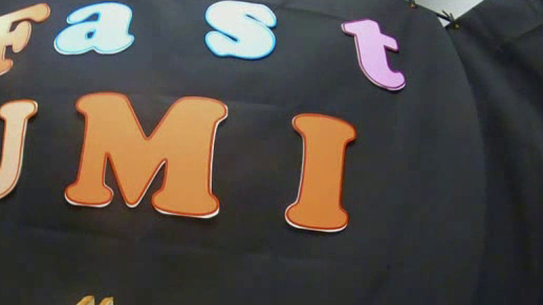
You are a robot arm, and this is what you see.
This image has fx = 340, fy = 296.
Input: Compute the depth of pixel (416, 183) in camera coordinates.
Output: 0.768 m from the camera.
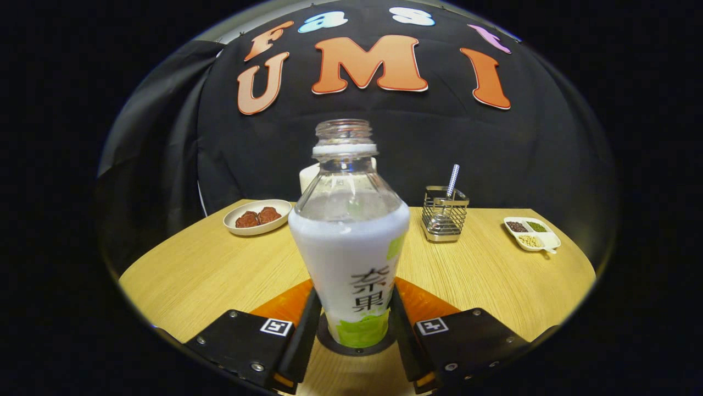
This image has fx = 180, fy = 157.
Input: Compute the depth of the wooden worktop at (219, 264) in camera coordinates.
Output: 0.229 m from the camera.
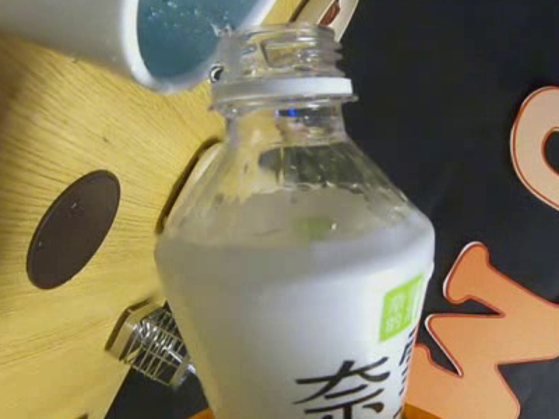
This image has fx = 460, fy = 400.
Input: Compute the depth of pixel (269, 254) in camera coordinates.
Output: 0.077 m from the camera.
